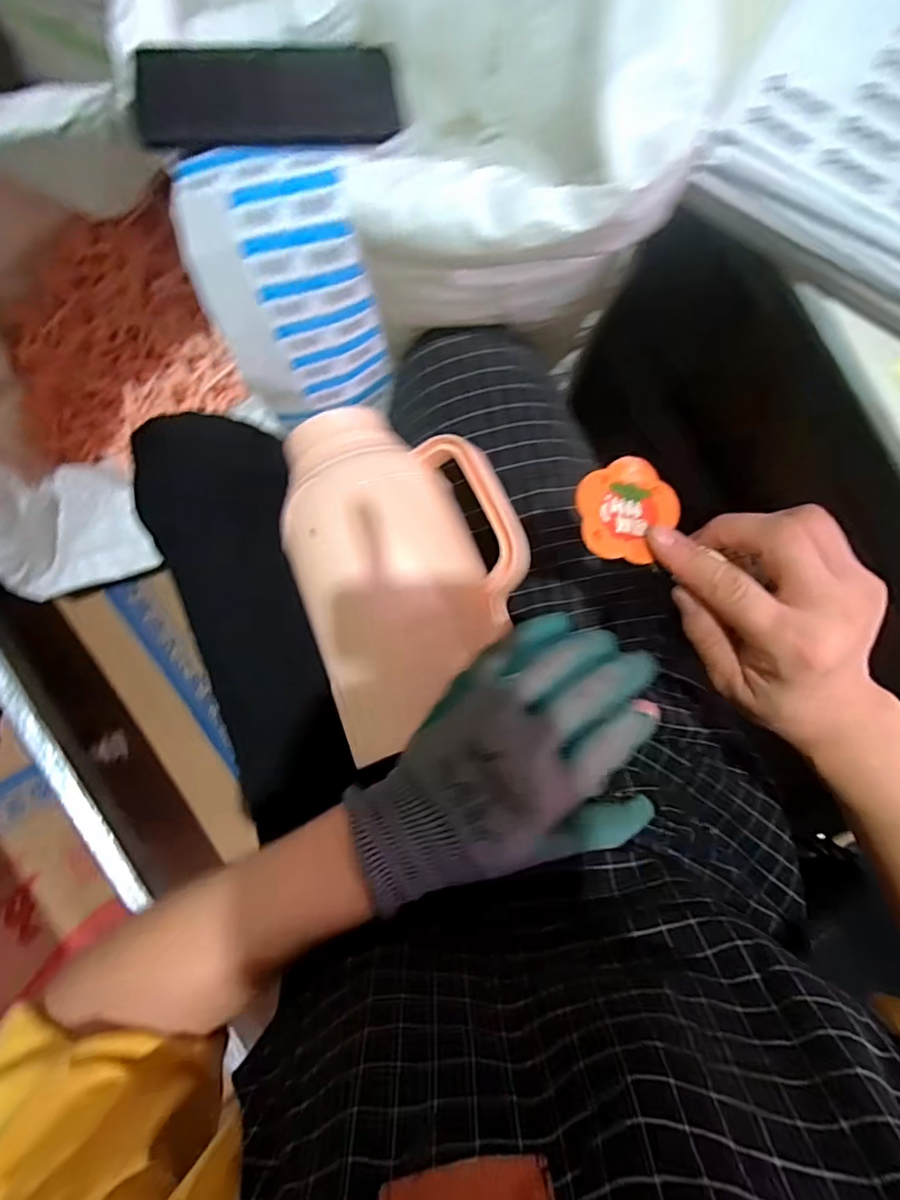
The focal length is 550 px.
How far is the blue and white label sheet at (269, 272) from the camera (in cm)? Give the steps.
Edges: (224, 149), (291, 428)
True size ≈ 21.0 cm
Size in the image = √((291 - 224)² + (428 - 149)²) = 287 px
Distance from the camera = focal length · true size / size in the image = 550 · 21.0 / 287 = 40.2 cm
